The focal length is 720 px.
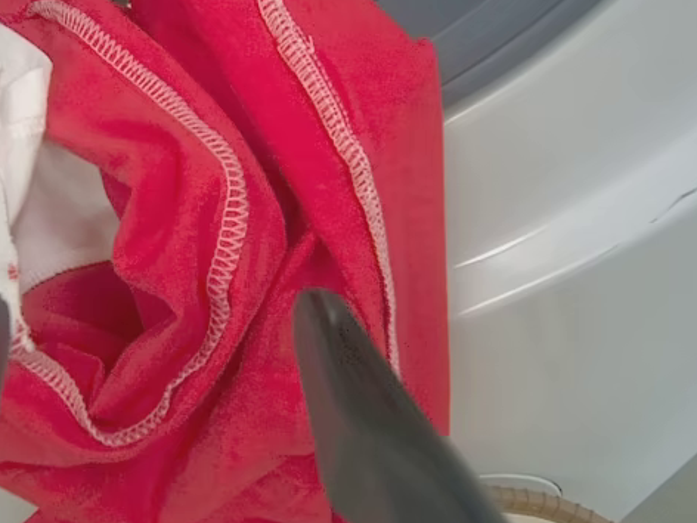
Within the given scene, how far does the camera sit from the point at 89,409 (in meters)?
0.178

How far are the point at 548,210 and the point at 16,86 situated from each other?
19.2cm

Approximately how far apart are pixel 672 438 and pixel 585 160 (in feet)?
0.553

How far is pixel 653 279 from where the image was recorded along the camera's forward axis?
292 millimetres

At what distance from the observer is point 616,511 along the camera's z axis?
1.425 feet

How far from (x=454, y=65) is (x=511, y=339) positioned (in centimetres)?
12.2

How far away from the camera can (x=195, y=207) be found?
16.8cm

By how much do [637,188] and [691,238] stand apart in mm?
25

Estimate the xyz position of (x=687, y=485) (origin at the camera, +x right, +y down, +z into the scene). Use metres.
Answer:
(0.163, 0.111, 0.411)

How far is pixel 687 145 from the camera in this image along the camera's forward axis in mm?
268

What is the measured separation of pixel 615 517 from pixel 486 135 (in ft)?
0.898

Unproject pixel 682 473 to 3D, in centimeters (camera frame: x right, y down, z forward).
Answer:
(15.8, 10.3, 40.2)

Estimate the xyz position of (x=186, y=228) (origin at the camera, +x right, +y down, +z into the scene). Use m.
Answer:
(-0.038, -0.008, 0.169)

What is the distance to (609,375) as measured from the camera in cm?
33.3

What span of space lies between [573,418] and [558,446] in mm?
26

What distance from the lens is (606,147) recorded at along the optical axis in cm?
26.6

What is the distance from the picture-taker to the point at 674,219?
0.916ft

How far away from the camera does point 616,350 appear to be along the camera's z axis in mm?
319
